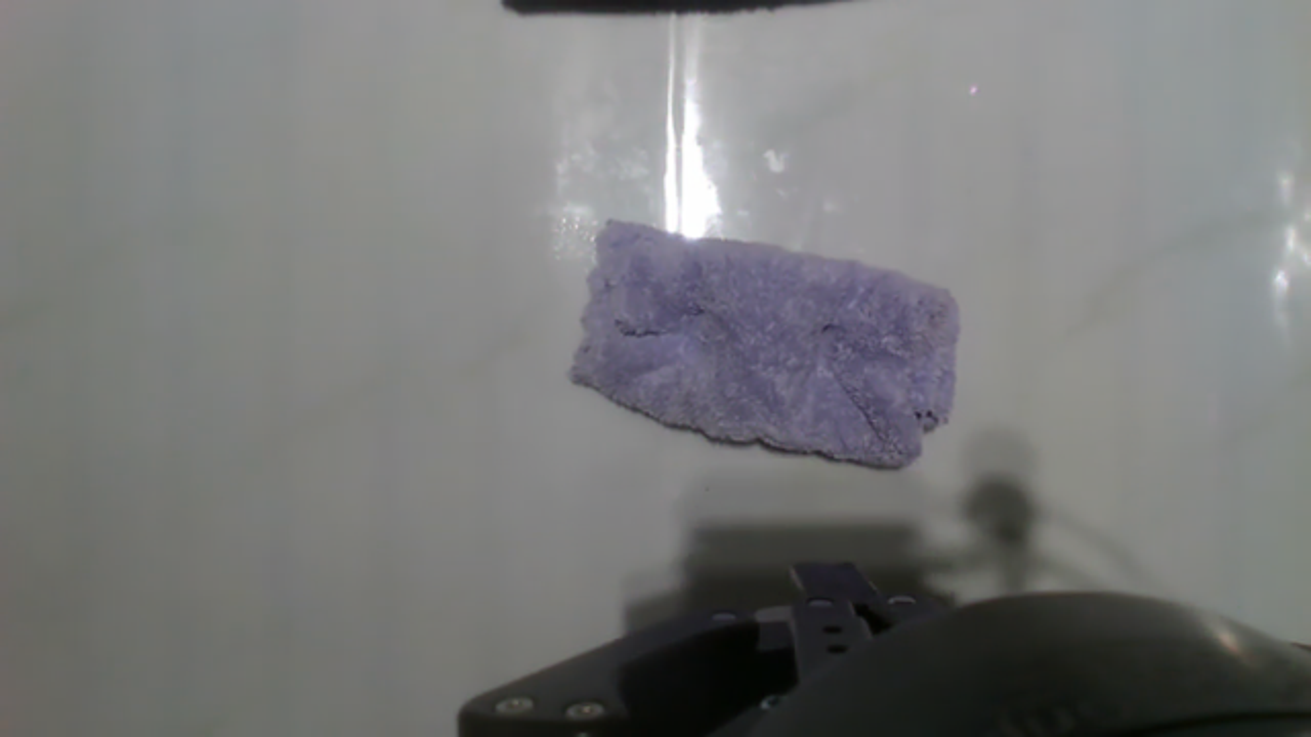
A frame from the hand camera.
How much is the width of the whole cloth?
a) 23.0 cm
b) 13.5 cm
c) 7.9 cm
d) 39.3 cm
c) 7.9 cm
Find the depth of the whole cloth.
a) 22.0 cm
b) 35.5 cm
b) 35.5 cm
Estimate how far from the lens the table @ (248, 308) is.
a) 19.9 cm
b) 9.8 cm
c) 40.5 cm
c) 40.5 cm
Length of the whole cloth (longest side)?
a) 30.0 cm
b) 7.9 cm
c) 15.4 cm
c) 15.4 cm
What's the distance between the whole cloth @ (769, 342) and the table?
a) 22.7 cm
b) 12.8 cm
a) 22.7 cm
